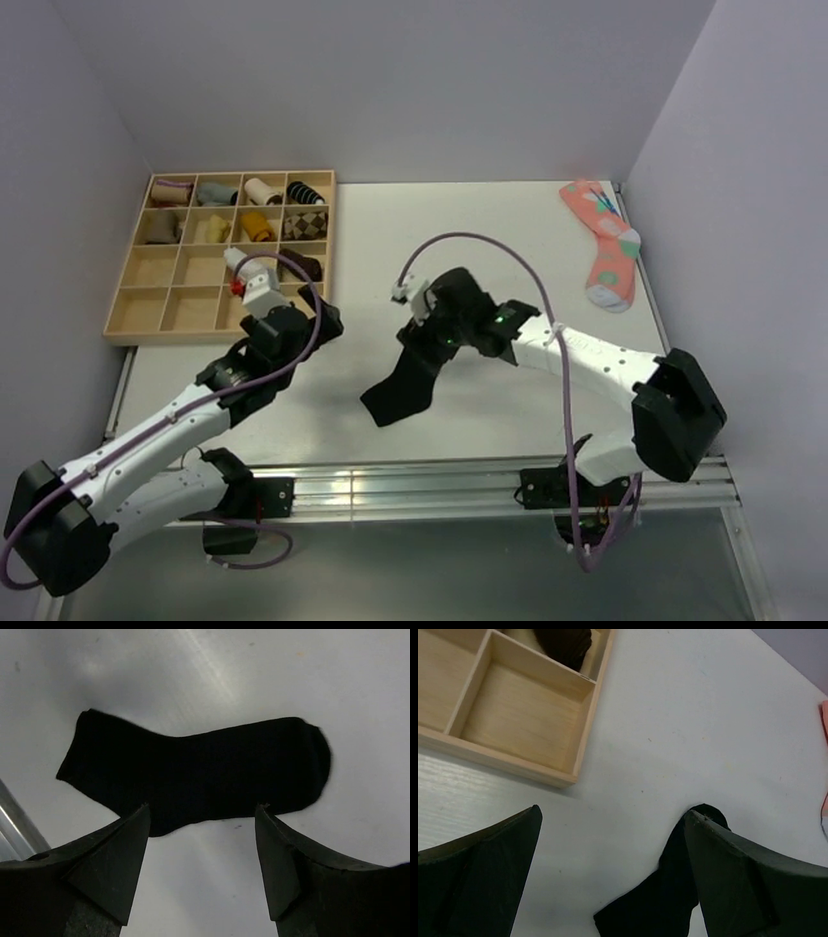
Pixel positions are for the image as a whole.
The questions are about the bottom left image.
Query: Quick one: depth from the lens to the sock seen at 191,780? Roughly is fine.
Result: 0.24 m.
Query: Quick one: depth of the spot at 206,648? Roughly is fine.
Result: 0.23 m.
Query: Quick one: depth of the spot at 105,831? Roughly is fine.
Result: 0.10 m.
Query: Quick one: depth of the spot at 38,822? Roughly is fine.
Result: 0.26 m.
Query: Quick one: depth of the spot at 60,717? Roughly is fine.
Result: 0.24 m.
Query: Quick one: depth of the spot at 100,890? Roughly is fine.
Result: 0.09 m.
